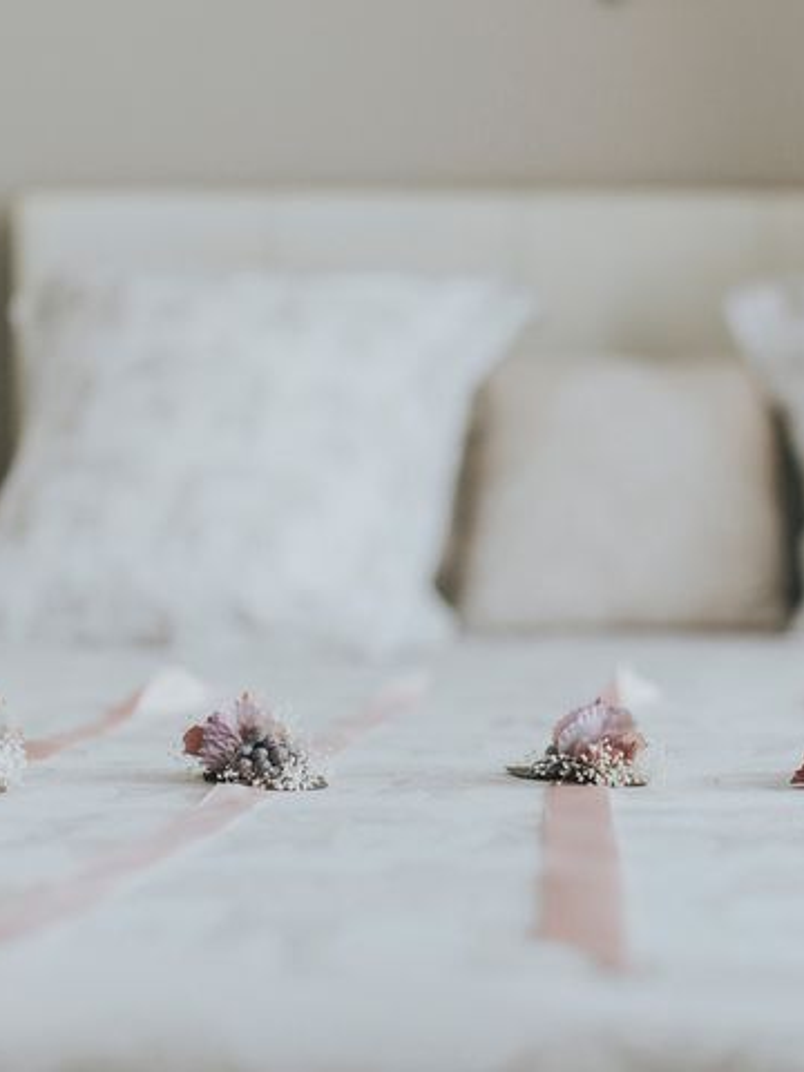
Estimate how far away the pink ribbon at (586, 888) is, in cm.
68.5
